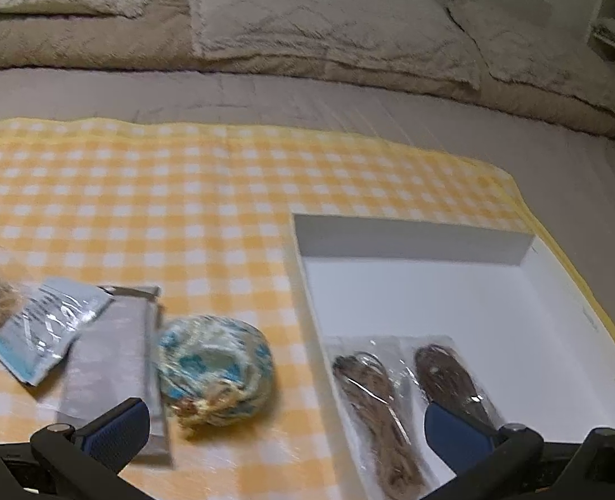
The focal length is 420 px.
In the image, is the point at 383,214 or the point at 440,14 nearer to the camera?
the point at 383,214

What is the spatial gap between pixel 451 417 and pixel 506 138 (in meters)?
0.906

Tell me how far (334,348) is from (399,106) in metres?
0.665

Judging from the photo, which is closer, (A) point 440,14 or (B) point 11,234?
(B) point 11,234

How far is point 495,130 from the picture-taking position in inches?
34.73

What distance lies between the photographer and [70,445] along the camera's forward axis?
7.6 centimetres

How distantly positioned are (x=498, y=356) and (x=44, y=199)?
504mm

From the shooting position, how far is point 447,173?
0.633 metres

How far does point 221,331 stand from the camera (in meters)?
0.279

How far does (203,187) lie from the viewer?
1.557 ft

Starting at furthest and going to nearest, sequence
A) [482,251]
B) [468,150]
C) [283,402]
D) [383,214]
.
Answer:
[468,150]
[383,214]
[482,251]
[283,402]

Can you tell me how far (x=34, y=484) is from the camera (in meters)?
0.072

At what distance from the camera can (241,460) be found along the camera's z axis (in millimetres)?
243

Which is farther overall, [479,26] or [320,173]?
[479,26]

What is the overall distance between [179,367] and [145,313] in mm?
65

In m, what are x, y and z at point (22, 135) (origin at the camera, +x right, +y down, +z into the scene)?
(-0.396, -0.177, 0.476)

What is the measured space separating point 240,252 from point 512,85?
3.202ft

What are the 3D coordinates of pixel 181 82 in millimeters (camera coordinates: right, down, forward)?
(-232, -325, 727)

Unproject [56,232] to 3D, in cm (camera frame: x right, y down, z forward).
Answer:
(-25.2, -2.4, 36.7)

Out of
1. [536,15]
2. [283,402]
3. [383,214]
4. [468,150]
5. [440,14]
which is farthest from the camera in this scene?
[536,15]

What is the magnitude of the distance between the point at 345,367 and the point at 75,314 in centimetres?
21.1

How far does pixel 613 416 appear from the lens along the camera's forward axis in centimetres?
32.1

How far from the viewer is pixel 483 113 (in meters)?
0.960
